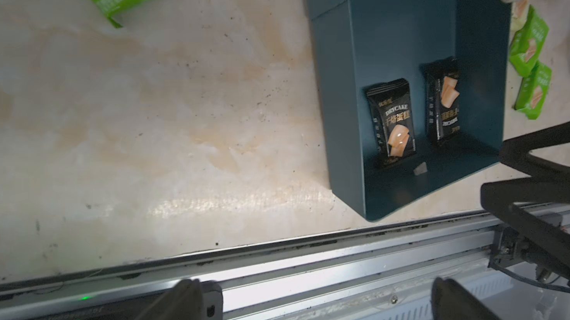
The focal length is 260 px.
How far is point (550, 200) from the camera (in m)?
0.119
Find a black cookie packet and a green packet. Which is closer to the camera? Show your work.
Black cookie packet: at (389, 97), depth ≈ 26.0 cm
Green packet: at (529, 39), depth ≈ 34.2 cm
Depths: 26.0 < 34.2
Closer to the camera: black cookie packet
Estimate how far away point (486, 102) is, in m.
0.275
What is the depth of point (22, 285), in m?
0.170
